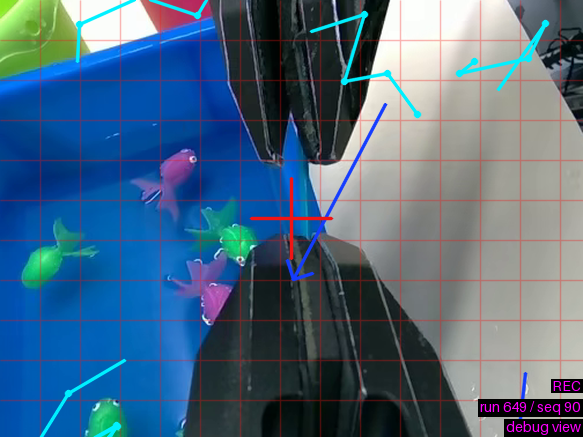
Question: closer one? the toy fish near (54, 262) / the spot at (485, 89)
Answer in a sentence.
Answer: Comparing the toy fish near (54, 262) and the spot at (485, 89), the smaller distance from the camera belongs to the toy fish near (54, 262).

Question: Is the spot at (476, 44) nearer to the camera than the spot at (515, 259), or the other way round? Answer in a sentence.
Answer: Out of the spot at (515, 259) and the spot at (476, 44), closest to the camera is the spot at (515, 259).

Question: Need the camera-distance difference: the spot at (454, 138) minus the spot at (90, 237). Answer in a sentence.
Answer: The difference in camera distance, the spot at (454, 138) minus the spot at (90, 237), is 4.6 centimetres.

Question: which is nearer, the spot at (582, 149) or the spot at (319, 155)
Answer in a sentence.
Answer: Comparing how far the spot at (582, 149) and the spot at (319, 155) are from the camera, the nearer is the spot at (319, 155).

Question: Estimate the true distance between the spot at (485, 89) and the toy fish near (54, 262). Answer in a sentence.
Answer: The spot at (485, 89) and the toy fish near (54, 262) sit about 28.8 centimetres from each other.

